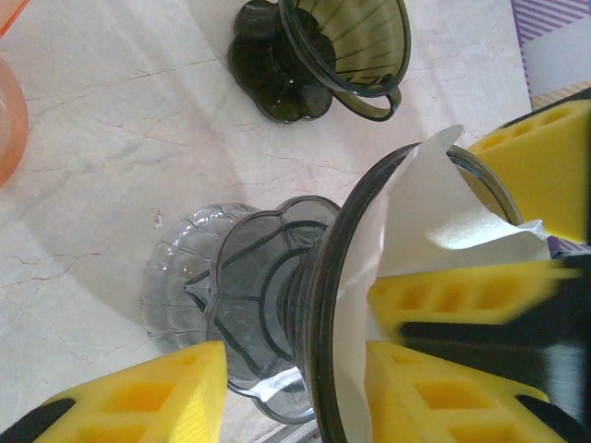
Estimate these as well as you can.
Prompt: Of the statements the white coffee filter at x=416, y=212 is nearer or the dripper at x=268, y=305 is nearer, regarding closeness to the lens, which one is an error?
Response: The dripper is nearer

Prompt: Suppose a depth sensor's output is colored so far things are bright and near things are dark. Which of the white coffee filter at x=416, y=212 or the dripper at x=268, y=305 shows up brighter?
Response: The dripper

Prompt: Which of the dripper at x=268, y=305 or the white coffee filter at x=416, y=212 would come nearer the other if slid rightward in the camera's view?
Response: The dripper

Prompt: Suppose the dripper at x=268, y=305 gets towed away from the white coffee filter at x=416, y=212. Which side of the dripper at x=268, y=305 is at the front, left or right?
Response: Left

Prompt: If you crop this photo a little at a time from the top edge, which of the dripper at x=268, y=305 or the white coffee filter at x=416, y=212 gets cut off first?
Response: The white coffee filter

